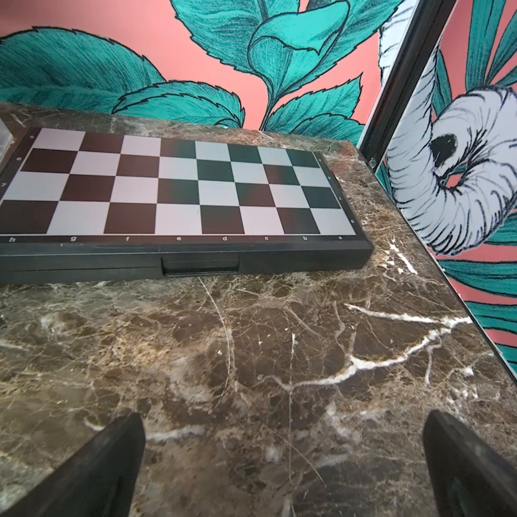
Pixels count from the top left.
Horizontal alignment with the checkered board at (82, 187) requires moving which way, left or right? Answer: Left
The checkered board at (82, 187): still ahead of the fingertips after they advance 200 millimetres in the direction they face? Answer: No
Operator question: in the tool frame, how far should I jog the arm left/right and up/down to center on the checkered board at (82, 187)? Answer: Left: 149 millimetres / up: 40 millimetres
